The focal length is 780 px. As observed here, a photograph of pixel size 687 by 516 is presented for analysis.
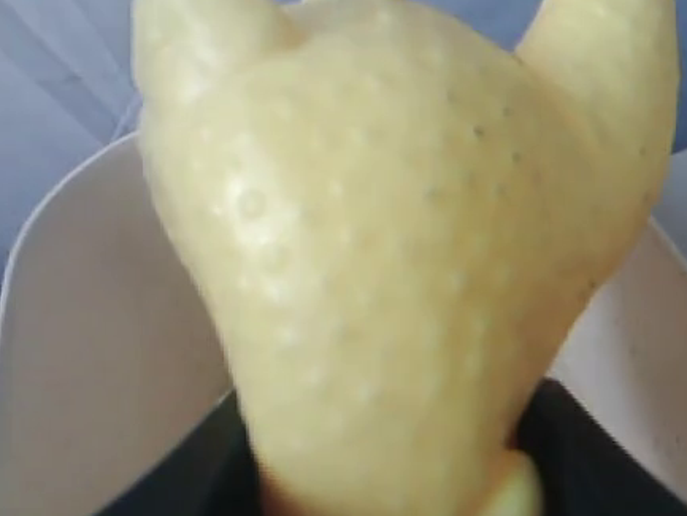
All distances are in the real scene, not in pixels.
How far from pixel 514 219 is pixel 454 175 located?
0.010 meters

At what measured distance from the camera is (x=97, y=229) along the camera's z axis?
27.6 cm

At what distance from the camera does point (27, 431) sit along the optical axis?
21.9 cm

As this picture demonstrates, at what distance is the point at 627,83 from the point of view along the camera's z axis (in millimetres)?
108

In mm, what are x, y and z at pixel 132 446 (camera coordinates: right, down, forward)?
(-63, 57, 244)

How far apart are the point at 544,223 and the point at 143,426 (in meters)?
0.188

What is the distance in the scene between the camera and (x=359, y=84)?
91mm

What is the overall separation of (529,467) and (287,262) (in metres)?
0.040

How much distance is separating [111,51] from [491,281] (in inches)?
14.78

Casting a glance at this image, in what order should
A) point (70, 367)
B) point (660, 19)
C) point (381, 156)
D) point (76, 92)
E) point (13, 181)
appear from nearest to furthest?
point (381, 156), point (660, 19), point (70, 367), point (76, 92), point (13, 181)

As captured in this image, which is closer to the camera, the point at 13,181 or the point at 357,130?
the point at 357,130

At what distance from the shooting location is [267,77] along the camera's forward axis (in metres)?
0.092

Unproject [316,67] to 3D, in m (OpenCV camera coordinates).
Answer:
(-0.003, -0.023, 0.092)

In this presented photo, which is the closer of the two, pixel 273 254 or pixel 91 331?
pixel 273 254

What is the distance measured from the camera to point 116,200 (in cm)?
28.1

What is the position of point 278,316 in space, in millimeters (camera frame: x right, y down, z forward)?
(-7, 7, 89)

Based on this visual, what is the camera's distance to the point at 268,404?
0.304 ft

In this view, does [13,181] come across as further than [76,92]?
Yes

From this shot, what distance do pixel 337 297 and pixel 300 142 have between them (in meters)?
0.018

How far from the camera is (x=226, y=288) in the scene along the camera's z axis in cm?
9.3

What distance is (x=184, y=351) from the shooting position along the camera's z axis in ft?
0.971

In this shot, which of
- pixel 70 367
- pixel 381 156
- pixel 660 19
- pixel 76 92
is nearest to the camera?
pixel 381 156

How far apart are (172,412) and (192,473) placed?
18.6 cm
